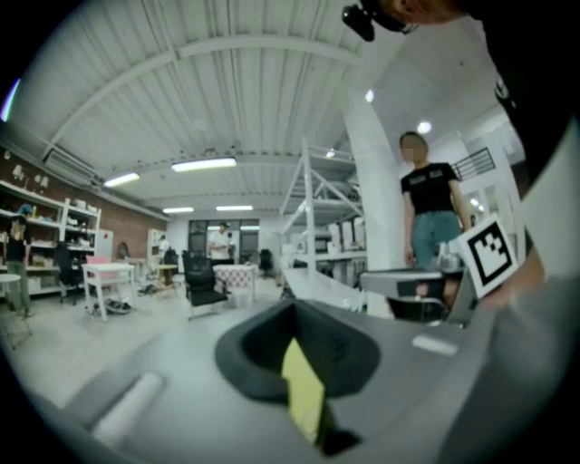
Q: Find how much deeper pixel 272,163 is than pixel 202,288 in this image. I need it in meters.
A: 0.61 m.
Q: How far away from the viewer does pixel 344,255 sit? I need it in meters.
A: 0.96 m.
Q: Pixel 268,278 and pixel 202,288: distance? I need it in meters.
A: 3.08 m.
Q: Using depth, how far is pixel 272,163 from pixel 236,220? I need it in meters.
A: 3.24 m.
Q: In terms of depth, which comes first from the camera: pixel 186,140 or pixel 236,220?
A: Pixel 186,140.
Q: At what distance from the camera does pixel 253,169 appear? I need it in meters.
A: 2.78 m.
